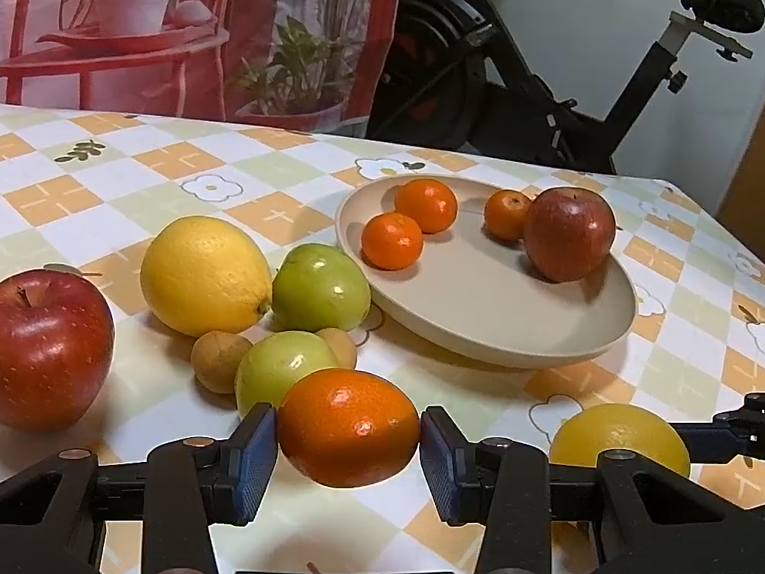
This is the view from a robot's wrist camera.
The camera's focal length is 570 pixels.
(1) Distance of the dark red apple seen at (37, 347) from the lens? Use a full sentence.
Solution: The dark red apple seen at (37, 347) appears at a camera distance of 17.3 cm.
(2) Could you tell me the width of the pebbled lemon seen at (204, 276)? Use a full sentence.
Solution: From the image, the width of the pebbled lemon seen at (204, 276) is estimated at 6.0 cm.
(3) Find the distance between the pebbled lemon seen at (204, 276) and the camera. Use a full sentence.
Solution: The pebbled lemon seen at (204, 276) appears at a camera distance of 23.7 cm.
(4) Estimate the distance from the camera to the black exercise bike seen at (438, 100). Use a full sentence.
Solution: Relative to the camera, the black exercise bike seen at (438, 100) sits at a depth of 139.4 cm.
